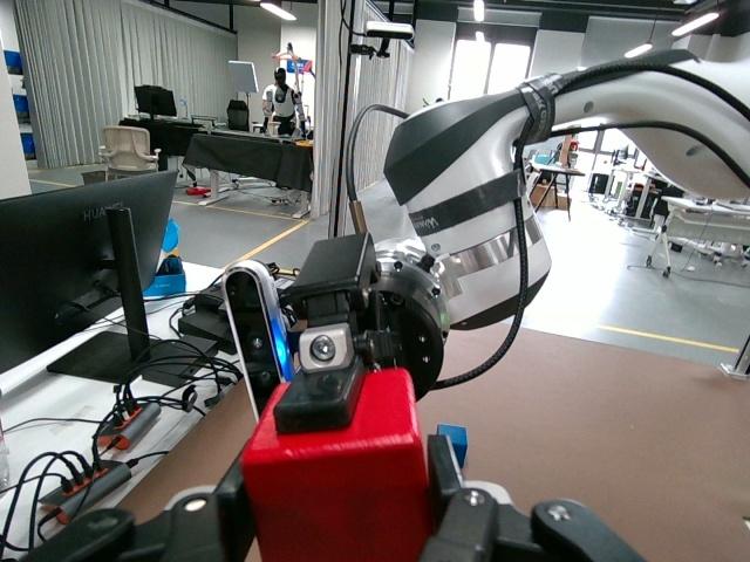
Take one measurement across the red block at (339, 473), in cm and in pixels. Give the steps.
Actual span ≈ 4.8 cm
Endpoints: (246, 488), (425, 461)
Apparent span = sqrt((425 - 246)^2 + (488 - 461)^2) = 181 px
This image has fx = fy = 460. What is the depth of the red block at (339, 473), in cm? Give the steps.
Distance from the camera = focal length * actual span / apparent span = 460 * 4.8 / 181 = 12.2 cm
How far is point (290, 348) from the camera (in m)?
0.28
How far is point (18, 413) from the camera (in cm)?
79.3
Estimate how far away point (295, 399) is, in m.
0.13
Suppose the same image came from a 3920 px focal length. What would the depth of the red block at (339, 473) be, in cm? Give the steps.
Distance from the camera = focal length * actual span / apparent span = 3920 * 4.8 / 181 = 104.0 cm
